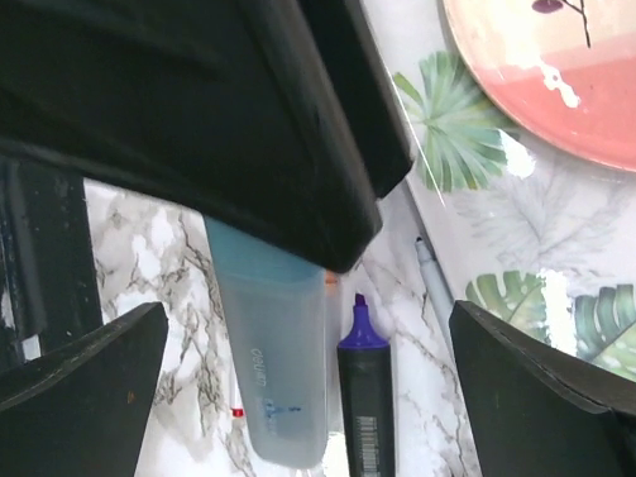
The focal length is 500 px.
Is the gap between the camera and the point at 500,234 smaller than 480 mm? yes
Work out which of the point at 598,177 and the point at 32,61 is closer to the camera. Pretty sure it's the point at 32,61.
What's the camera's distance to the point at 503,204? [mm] 240 mm or so.
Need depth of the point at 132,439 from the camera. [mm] Depth: 123 mm.
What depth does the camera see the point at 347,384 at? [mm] Close to 249 mm.
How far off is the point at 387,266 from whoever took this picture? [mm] About 260 mm from the camera.
